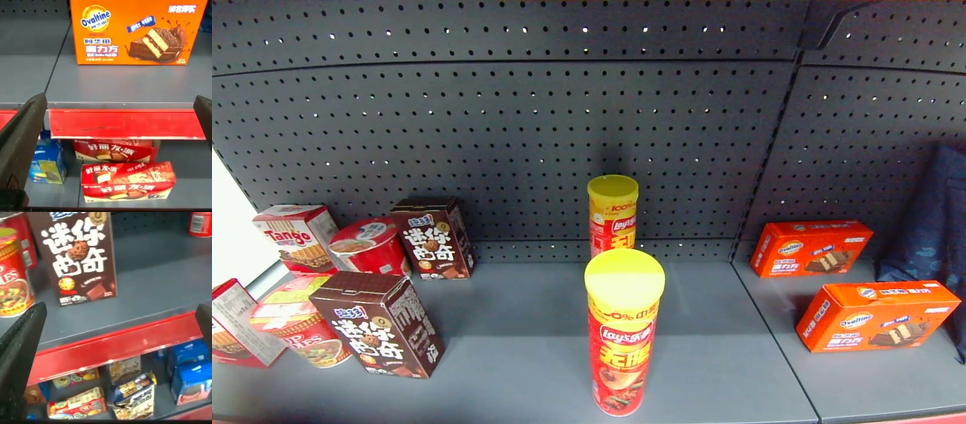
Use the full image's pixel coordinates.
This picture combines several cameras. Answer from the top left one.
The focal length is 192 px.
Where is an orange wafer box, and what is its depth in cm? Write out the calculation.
Position in the image: (137, 31)
Endpoints: (72, 32), (197, 32)
Span in the image = 197 - 72 = 125 px
True span ≈ 17.6 cm
Depth = focal length * true span / span in the image = 192 * 17.6 / 125 = 27.0 cm
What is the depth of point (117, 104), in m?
0.241
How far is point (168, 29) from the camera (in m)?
0.265
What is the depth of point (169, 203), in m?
0.543
